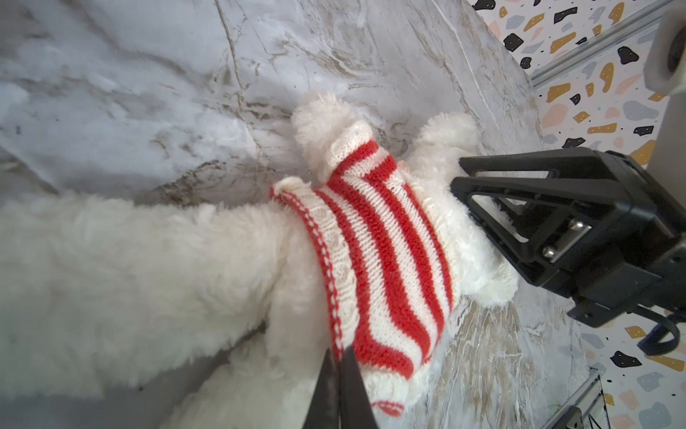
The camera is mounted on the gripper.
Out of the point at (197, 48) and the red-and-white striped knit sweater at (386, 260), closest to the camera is the red-and-white striped knit sweater at (386, 260).
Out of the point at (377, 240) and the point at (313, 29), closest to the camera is the point at (377, 240).
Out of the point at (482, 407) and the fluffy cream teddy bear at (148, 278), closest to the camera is the fluffy cream teddy bear at (148, 278).
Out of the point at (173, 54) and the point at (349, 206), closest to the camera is the point at (349, 206).
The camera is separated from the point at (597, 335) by 58 centimeters.
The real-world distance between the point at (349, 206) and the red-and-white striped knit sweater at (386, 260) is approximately 3 centimeters.
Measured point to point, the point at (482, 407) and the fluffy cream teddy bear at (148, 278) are 35 centimeters apart.
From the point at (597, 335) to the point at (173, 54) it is 91 centimeters.
